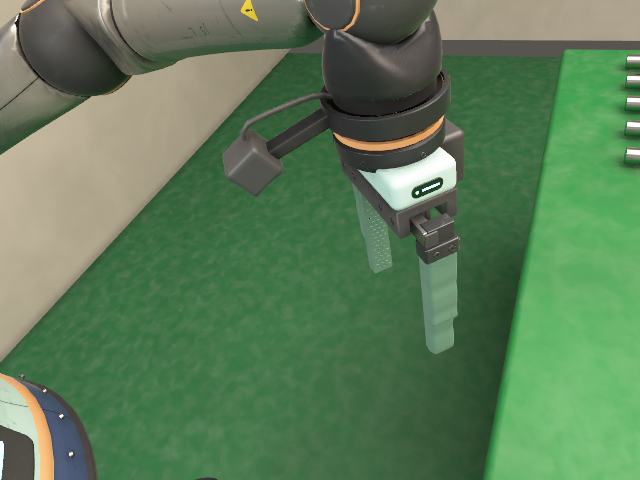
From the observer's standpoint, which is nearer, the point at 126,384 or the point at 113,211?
the point at 126,384

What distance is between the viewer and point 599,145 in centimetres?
96.0

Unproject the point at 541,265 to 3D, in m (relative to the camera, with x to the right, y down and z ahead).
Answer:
(0.340, 0.039, 0.778)

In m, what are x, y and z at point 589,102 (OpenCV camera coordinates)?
(0.567, -0.289, 1.066)

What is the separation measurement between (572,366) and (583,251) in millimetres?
212

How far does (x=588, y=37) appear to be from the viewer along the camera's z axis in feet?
8.923

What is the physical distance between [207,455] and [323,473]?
334mm

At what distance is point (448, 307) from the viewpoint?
0.321m

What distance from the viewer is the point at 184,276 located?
1.939 meters

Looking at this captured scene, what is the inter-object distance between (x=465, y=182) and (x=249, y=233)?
901mm

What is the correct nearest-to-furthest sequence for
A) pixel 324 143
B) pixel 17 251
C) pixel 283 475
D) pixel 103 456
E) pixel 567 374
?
pixel 567 374
pixel 283 475
pixel 103 456
pixel 17 251
pixel 324 143

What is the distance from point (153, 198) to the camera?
7.704ft

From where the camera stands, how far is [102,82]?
1.328 feet

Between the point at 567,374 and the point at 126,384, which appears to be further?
the point at 126,384

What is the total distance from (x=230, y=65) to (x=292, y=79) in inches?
16.01

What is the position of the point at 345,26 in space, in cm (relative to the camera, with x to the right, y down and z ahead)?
(1.1, -9.3, 22.2)

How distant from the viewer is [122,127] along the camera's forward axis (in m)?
2.121

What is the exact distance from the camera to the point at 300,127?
27.1 centimetres

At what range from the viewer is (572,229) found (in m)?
0.820

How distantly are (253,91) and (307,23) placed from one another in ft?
9.358

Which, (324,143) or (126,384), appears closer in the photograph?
(126,384)

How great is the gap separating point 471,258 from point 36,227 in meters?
1.554

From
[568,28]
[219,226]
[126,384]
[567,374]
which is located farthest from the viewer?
[568,28]
